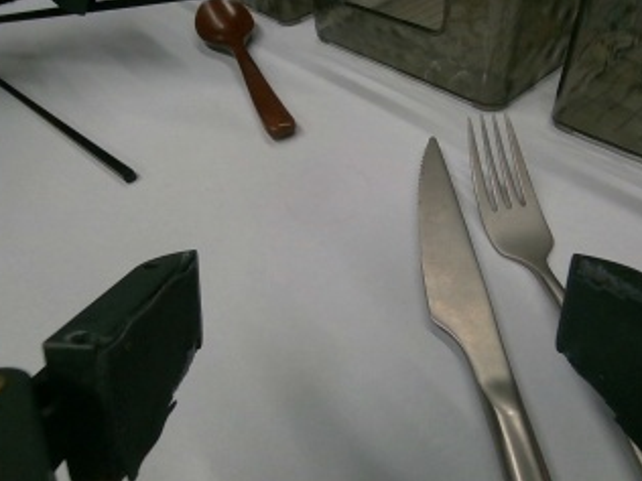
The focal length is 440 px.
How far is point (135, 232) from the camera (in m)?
0.20
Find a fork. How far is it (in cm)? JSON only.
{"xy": [510, 210], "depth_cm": 18.3}
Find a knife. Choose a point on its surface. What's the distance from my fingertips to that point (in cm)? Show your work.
Where the fingertips would meet: pixel (369, 265), depth ≈ 11.2 cm
Knife: pixel (460, 303), depth ≈ 15.4 cm
Forward = object depth - fingertip depth = 15.4 - 11.2 = 4.2 cm
Right of the fingertips ≈ 3.5 cm
Down from the fingertips ≈ 1.6 cm
Distance = √(forward² + right² + down²) = √(4.2² + 3.5² + 1.6²) = 5.7 cm
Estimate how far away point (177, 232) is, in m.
0.19
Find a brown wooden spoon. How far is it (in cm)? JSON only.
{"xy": [222, 19], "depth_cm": 30.3}
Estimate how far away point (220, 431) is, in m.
0.13
